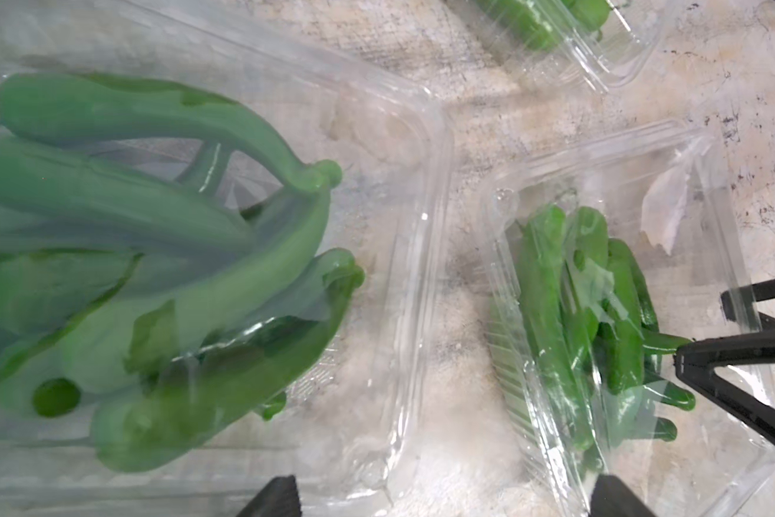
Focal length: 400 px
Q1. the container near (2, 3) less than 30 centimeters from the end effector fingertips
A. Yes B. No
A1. A

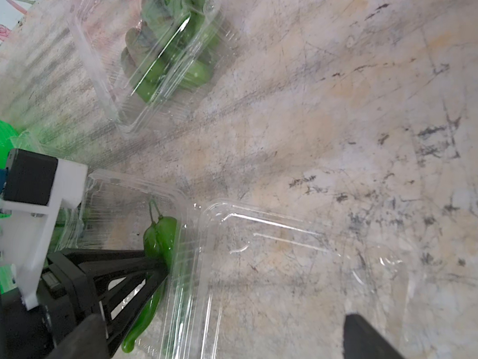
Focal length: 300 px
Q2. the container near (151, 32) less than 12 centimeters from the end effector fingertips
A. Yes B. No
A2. B

